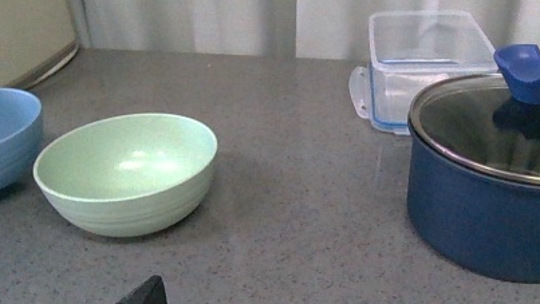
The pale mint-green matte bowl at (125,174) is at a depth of 46.3 cm.
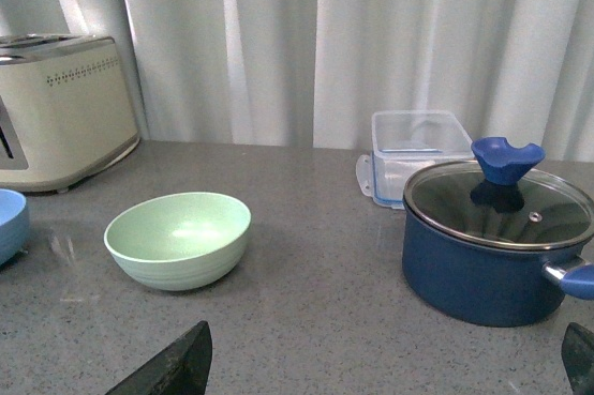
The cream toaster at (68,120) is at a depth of 58.0 cm.
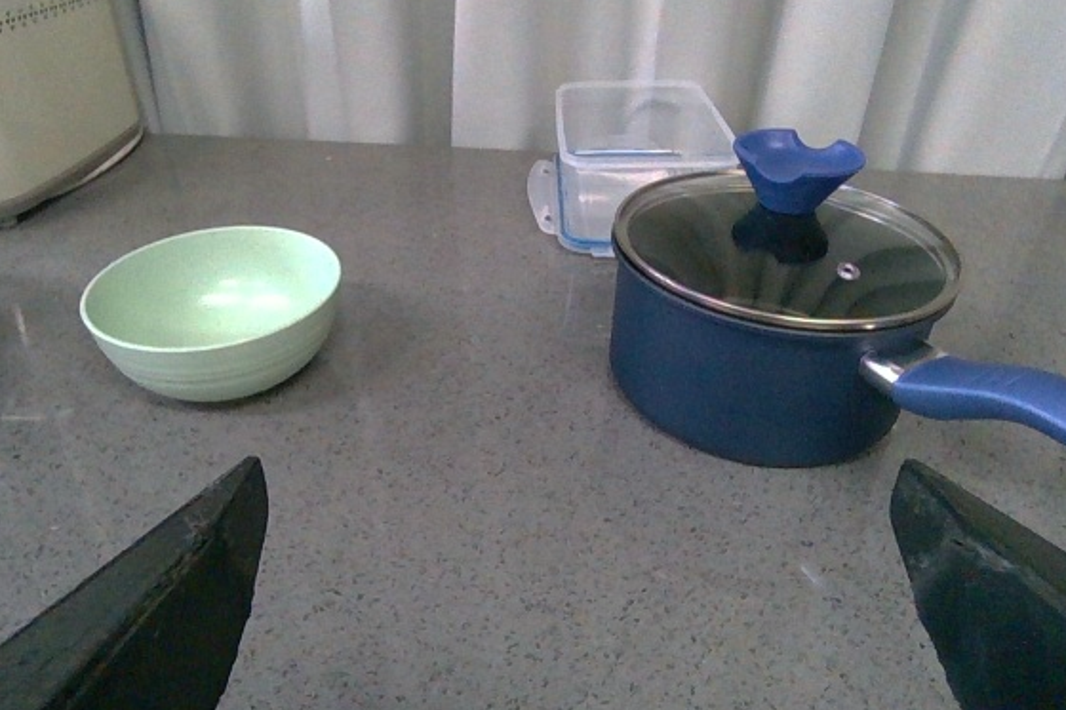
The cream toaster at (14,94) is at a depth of 57.8 cm.
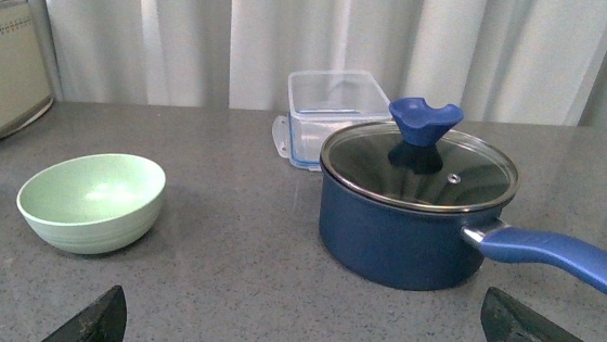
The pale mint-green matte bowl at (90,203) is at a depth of 46.3 cm.
